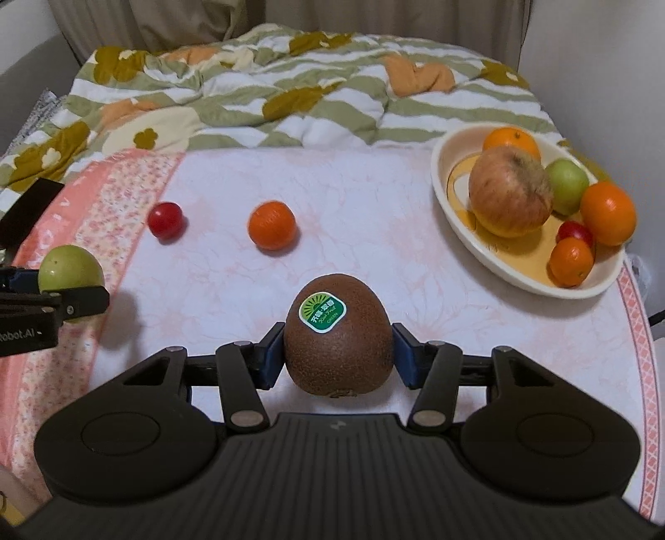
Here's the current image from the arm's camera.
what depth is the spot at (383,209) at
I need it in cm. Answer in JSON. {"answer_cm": 25.3}
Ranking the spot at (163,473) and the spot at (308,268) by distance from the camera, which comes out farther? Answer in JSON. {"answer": "spot at (308,268)"}
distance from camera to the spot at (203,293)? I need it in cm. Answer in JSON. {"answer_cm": 21.6}
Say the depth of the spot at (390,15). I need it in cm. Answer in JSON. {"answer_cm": 98.7}
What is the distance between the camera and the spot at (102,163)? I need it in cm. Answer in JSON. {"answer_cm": 31.4}
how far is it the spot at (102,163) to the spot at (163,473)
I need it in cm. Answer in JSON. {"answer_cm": 42.9}
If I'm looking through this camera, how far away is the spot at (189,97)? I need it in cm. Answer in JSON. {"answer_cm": 73.6}
